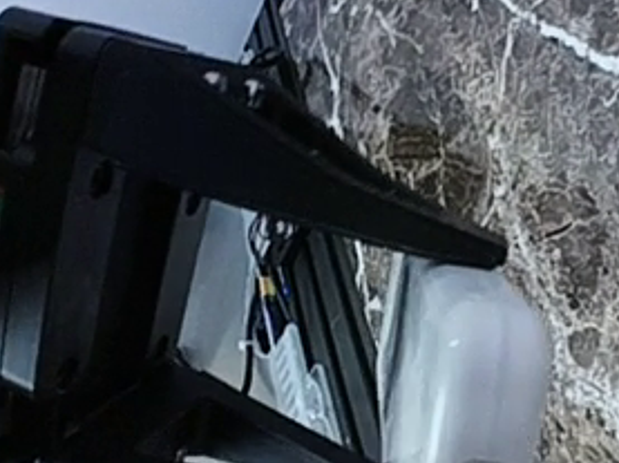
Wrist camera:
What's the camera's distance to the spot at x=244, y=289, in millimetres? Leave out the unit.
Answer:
638
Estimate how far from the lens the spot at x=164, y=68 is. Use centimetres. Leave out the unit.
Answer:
12.6
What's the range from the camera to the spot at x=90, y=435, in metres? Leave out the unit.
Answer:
0.160
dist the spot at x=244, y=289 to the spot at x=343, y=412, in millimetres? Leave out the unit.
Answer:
218
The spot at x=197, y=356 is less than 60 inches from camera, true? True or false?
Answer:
True.
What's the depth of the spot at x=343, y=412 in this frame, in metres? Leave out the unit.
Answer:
0.440
